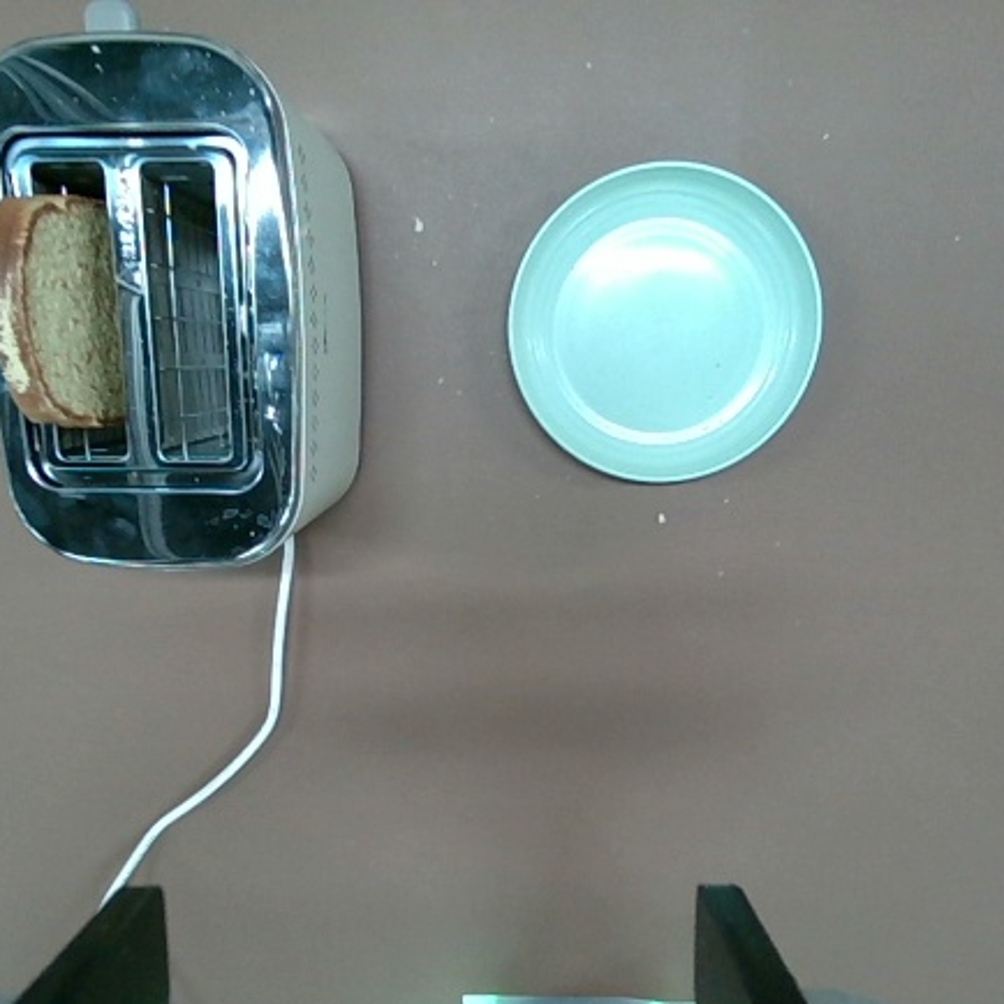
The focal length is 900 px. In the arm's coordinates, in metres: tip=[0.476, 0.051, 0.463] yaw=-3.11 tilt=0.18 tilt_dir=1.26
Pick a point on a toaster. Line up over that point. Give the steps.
Toaster: at (223, 190)
Where the gripper would land: (516, 482)
Gap right in the picture ~ -0.128 m
Gap up in the picture ~ 0.167 m
Picture right, in the arm's axes = (cos(yaw), sin(yaw)) = (cos(-3.11), sin(-3.11)) = (-1.000, -0.032)
Picture up, in the arm's axes = (-sin(yaw), cos(yaw)) = (0.032, -1.000)
Move = gap right * picture right + gap up * picture up = -0.128 * (-1.000, -0.032) + 0.167 * (0.032, -1.000) = (0.133, -0.163) m
New position = tip + move = (0.476, 0.051) + (0.133, -0.163) = (0.609, -0.112) m
Length of the move = sqrt(0.133**2 + (-0.163)**2) = 0.210 m
Lined up already (within 0.02 m)? 0.210 >= 0.02, so no
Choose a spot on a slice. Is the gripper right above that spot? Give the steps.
Slice: at (49, 244)
Where the gripper would land: (516, 482)
Gap right in the picture ~ -0.201 m
Gap up in the picture ~ 0.144 m
Picture right, in the arm's axes = (cos(yaw), sin(yaw)) = (cos(-3.11), sin(-3.11)) = (-1.000, -0.032)
Picture up, in the arm's axes = (-sin(yaw), cos(yaw)) = (0.032, -1.000)
Move = gap right * picture right + gap up * picture up = -0.201 * (-1.000, -0.032) + 0.144 * (0.032, -1.000) = (0.206, -0.138) m
New position = tip + move = (0.476, 0.051) + (0.206, -0.138) = (0.682, -0.087) m
Length of the move = sqrt(0.206**2 + (-0.138)**2) = 0.248 m
Lined up (within 0.02 m)? 0.248 >= 0.02, so no
